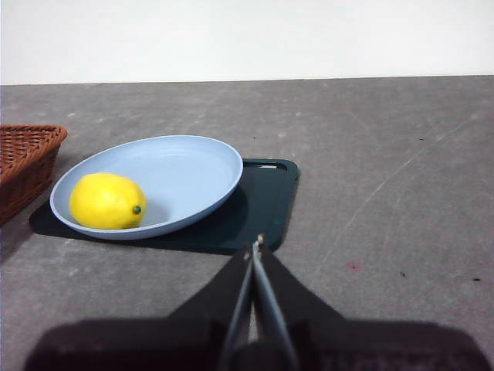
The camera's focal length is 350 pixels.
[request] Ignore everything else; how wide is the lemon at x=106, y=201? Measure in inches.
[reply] Approx. 2.6 inches.
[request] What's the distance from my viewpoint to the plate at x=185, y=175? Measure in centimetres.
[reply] Approx. 41.2 centimetres.
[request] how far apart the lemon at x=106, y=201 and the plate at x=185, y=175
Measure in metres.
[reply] Approx. 0.123 metres.
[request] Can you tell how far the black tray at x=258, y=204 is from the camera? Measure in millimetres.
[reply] Approx. 361 millimetres.
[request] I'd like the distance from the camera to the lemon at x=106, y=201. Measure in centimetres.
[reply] Approx. 30.1 centimetres.
